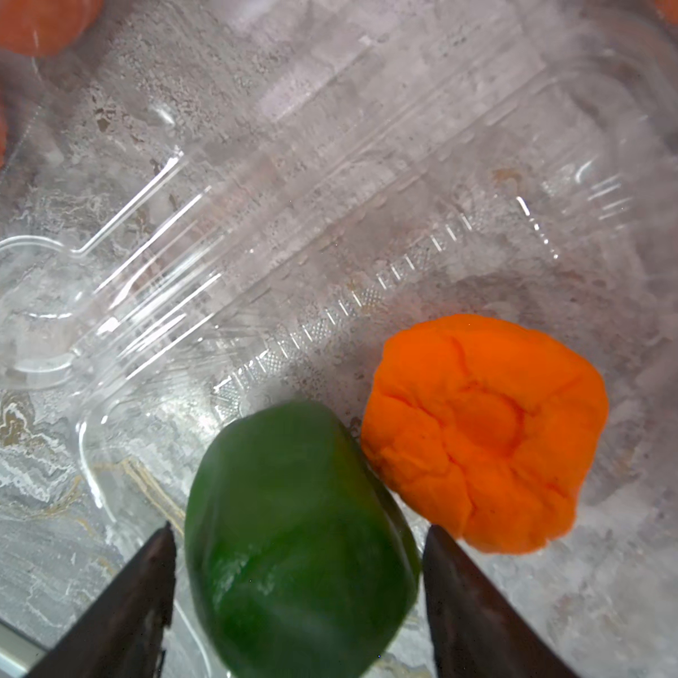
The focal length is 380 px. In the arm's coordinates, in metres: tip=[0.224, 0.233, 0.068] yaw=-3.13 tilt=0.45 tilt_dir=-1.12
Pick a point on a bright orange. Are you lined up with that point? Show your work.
Bright orange: pixel (487, 411)
Spot straight below the gripper: (295, 549)
Error right in the picture ≈ 0.046 m
Error up in the picture ≈ 0.032 m
Picture right, in the arm's axes = (cos(yaw), sin(yaw)) = (cos(-3.13), sin(-3.13)) = (-1.000, -0.012)
Picture up, in the arm's axes = (-sin(yaw), cos(yaw)) = (0.012, -1.000)
Move = error right · picture right + error up · picture up = 0.046 · (-1.000, -0.012) + 0.032 · (0.012, -1.000) = (-0.046, -0.033) m
New position = tip + move = (0.224, 0.233) + (-0.046, -0.033) = (0.178, 0.200) m
Length of the move = √((-0.046)² + (-0.033)²) = 0.057 m
Lined up (within 0.02 m)? 0.057 ≥ 0.02, so no
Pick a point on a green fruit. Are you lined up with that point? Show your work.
Green fruit: pixel (299, 540)
Spot straight below the gripper: (295, 549)
Error right in the picture ≈ 0.002 m
Error up in the picture ≈ 0.005 m
Picture right, in the arm's axes = (cos(yaw), sin(yaw)) = (cos(-3.13), sin(-3.13)) = (-1.000, -0.012)
Picture up, in the arm's axes = (-sin(yaw), cos(yaw)) = (0.012, -1.000)
Move = error right · picture right + error up · picture up = 0.002 · (-1.000, -0.012) + 0.005 · (0.012, -1.000) = (-0.002, -0.005) m
New position = tip + move = (0.224, 0.233) + (-0.002, -0.005) = (0.222, 0.228) m
Length of the move = √((-0.002)² + (-0.005)²) = 0.005 m
Lined up (within 0.02 m)? 0.005 < 0.02, so yes
